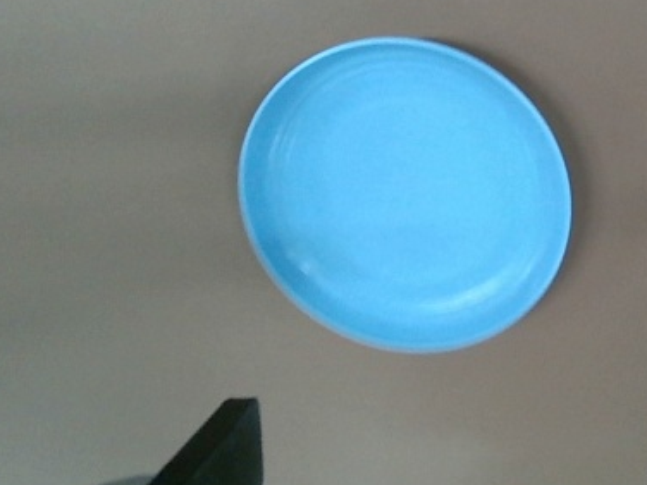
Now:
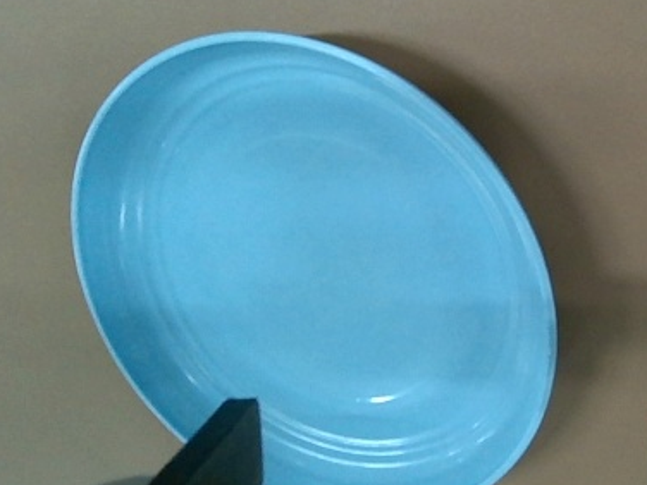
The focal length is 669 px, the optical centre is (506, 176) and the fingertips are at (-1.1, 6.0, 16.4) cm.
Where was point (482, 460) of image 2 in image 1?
[510, 304]
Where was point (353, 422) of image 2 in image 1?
[418, 292]
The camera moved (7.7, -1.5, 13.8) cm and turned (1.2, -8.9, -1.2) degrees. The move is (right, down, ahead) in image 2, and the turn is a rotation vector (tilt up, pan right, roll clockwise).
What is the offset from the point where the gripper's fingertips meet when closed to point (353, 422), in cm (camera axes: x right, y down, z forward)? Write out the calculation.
In image 1: (418, 292)
Lens distortion: small
Without the rotation = (418, 292) rotated by (-1.2, 8.9, 1.2) degrees = (520, 305)
Shift in x = 520 − 353 = 167 px
Pixels from centre = 520 − 506 = 14 px
Depth = (focal length × move right − pixels from centre × move ahead) / shift = (669 × 7.7 − 14 × 13.8) / 167 = (5151.3 − 193.2) / 167 = 4958.1 / 167 = 29.7 cm
Right of the camera = (x − centre x) × depth / focal length = (353 − 506) × 29.7 / 669 = -6.8 cm
Down from the camera = (y − centre y) × depth / focal length = (422 − 176) × 29.7 / 669 = 10.9 cm
From the fingertips = (right, down, depth) − fingertips = (-6.8, 10.9, 29.7) − (-1.1, 6.0, 16.4) = (-5.7, 4.9, 13.3) cm
Is that point where the fingertips would close? no
